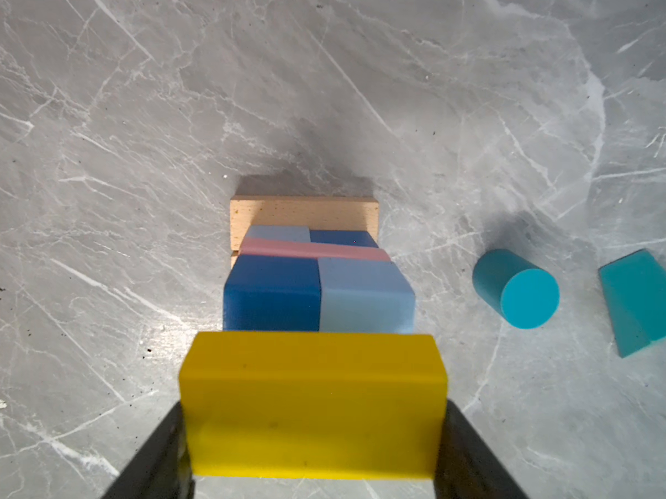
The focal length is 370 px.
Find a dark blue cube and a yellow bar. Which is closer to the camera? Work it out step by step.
Dark blue cube: at (273, 285), depth ≈ 11.4 cm
Yellow bar: at (299, 404), depth ≈ 8.4 cm
Compare the depths: 8.4 < 11.4
Closer: yellow bar
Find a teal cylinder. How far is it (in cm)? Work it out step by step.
Location: (516, 287)
Edges: (500, 314), (530, 262)
Apparent size = √((530 − 500)² + (314 − 262)²) = 60 px
True size ≈ 2.8 cm
Depth = focal length × true size ÷ apparent size = 370 × 2.8 ÷ 60 = 17.3 cm
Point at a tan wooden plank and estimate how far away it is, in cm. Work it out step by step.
Location: (350, 213)
Edges: (230, 224), (378, 214)
Apparent size = √((378 − 230)² + (224 − 214)²) = 148 px
True size ≈ 7.5 cm
Depth = focal length × true size ÷ apparent size = 370 × 7.5 ÷ 148 = 18.8 cm
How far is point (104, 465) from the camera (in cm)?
22.5
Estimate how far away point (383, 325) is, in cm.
11.5
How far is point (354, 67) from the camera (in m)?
0.189
